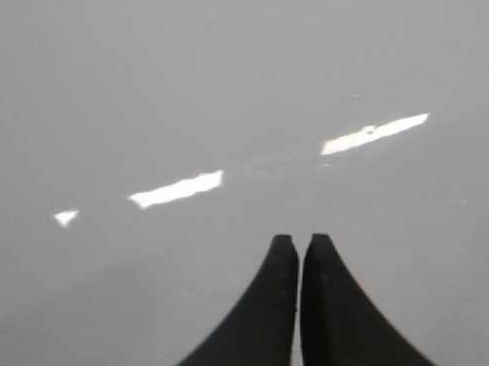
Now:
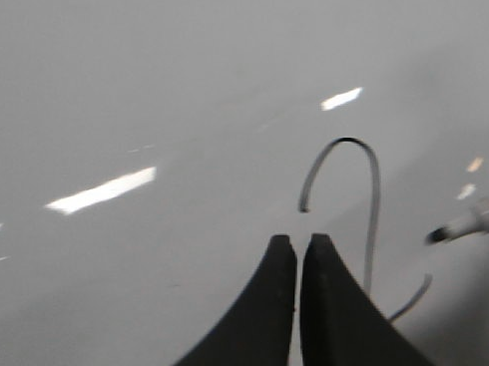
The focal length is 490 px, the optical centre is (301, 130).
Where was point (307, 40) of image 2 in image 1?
[427, 75]
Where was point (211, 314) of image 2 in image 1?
hidden
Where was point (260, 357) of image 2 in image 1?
on the gripper
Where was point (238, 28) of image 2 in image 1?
[359, 59]
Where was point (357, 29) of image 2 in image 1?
[478, 66]
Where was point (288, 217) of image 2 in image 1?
[397, 262]
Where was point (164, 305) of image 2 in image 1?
hidden
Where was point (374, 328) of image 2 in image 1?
on the gripper
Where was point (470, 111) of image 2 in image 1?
out of view
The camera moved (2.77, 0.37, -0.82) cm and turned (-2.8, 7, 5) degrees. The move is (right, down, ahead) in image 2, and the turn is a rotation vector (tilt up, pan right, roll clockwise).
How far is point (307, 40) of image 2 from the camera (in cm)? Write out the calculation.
Match in image 1: (427, 75)
Lens distortion: small
Without the rotation = (427, 75) rotated by (2.8, -7, -5) degrees = (359, 44)
Disparity in x = 359 - 307 = 52 px
Pixels from centre = 359 - 301 = 58 px
Depth = (focal length * move right - pixels from centre * move ahead) / disparity = (490 * 2.77 - 58 * (-0.82)) / 52 = (1357.3 - (-47.56)) / 52 = 1404.86 / 52 = 27.0 cm
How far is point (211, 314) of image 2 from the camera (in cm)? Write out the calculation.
Match in image 1: hidden, so can't triangulate
Estimated depth ≈ 21.8 cm
